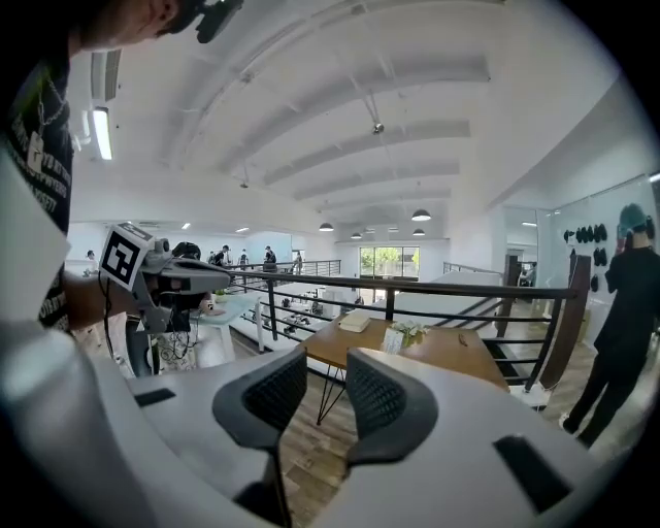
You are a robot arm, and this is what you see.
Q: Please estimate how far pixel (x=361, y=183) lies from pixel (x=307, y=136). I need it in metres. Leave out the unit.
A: 2.263
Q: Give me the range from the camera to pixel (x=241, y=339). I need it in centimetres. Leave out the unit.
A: 200.1
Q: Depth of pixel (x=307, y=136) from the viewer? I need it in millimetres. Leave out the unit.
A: 2659
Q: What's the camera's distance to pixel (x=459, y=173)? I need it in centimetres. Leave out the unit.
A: 315.0
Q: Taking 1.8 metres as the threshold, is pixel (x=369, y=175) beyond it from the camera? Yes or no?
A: Yes.
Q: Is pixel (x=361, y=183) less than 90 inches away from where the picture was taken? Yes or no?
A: No.
